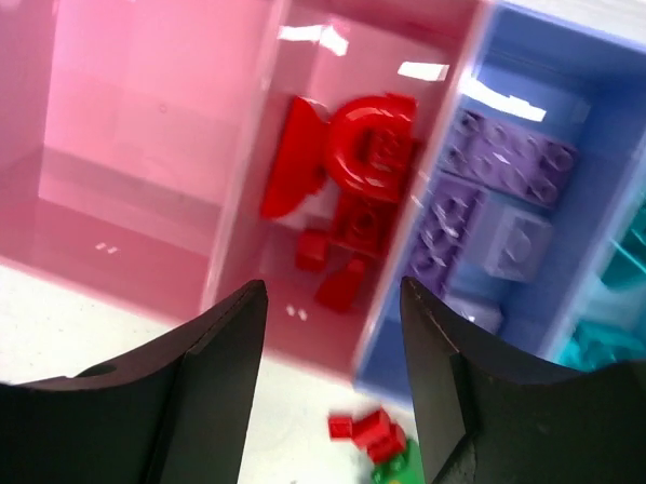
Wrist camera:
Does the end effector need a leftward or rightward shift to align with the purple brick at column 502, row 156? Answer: Right.
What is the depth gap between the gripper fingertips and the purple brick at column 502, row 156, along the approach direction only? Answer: 8.0 centimeters.
